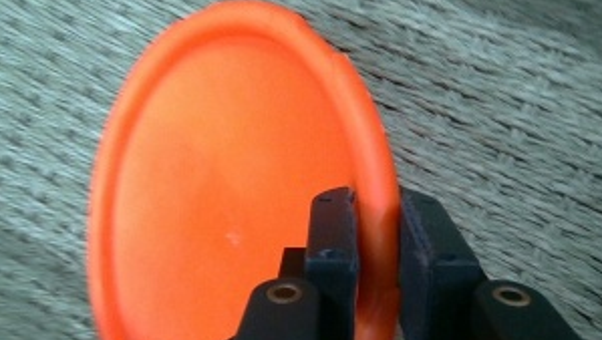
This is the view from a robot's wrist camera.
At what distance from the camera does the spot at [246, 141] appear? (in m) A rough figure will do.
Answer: 0.15
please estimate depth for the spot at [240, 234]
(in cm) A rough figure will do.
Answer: 15
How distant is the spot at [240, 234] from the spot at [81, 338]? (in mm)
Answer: 102
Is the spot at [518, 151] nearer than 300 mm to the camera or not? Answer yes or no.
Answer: Yes
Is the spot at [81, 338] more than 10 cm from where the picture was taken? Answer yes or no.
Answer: Yes
